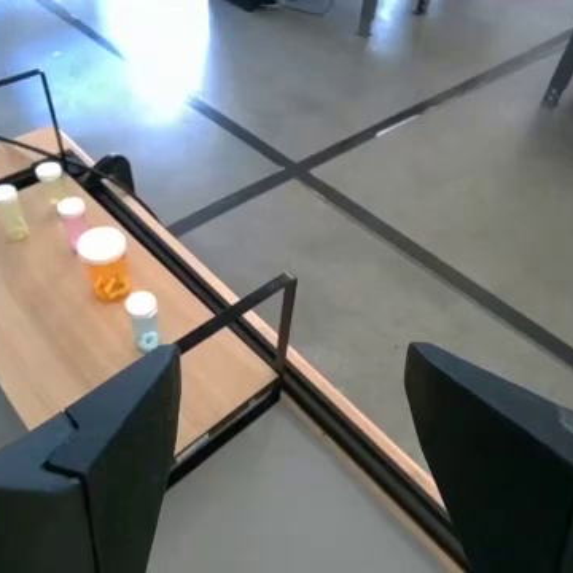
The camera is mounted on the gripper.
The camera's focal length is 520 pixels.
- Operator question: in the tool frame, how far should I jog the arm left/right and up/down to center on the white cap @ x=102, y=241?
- 6.2 inches to the left, 2.9 inches down.
